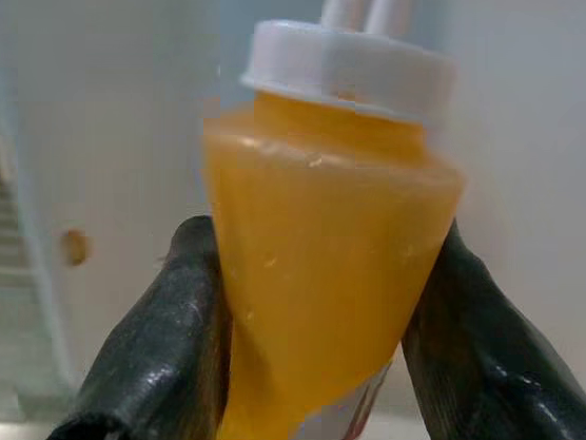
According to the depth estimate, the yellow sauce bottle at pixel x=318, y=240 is 0.06 meters from the camera.
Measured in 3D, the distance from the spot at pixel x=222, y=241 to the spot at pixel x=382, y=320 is 0.03 meters.
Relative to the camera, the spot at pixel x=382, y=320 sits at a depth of 0.07 meters.
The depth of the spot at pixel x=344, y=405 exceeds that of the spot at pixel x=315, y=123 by 0.02 meters.
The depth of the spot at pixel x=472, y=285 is 0.07 meters.
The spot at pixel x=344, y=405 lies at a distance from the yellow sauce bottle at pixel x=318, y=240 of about 0.04 meters.
